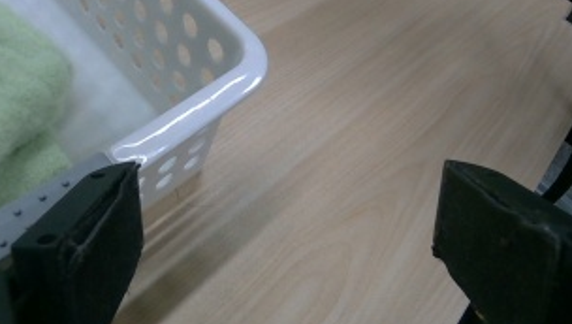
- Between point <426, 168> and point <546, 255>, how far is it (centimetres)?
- approx 18.9 cm
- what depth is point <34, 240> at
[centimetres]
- Maybe 5.9 cm.
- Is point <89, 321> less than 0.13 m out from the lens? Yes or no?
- yes
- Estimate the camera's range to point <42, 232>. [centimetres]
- Around 6.1 cm.
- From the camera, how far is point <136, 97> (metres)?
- Approximately 0.205 m.
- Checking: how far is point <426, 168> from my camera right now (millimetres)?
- Depth: 248 mm.
